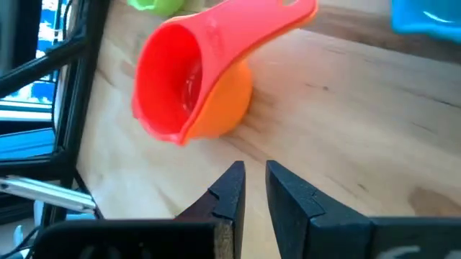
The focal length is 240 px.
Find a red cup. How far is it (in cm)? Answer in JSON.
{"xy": [180, 79], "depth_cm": 19.6}
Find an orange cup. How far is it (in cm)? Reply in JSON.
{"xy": [230, 108], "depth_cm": 15.9}
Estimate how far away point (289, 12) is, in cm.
11.6
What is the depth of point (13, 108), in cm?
267.2
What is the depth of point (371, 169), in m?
0.130
